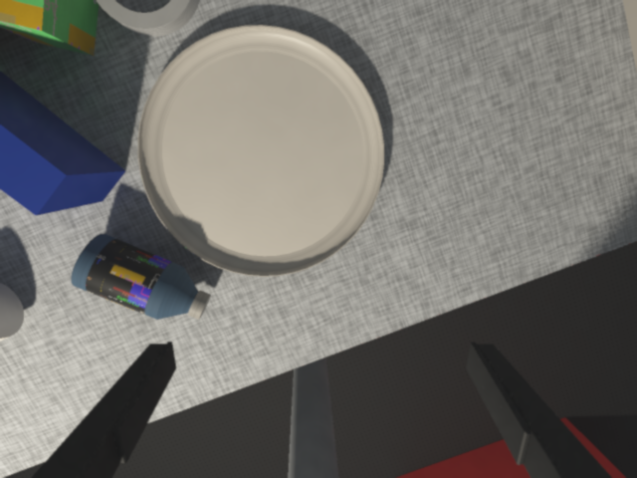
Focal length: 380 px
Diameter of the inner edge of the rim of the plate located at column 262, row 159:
10 inches
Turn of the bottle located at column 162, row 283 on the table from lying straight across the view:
25°
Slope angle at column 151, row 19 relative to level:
0°
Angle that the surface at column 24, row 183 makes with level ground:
0°
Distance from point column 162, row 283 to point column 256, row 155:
7 inches
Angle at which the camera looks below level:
78°
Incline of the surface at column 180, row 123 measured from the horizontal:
0°
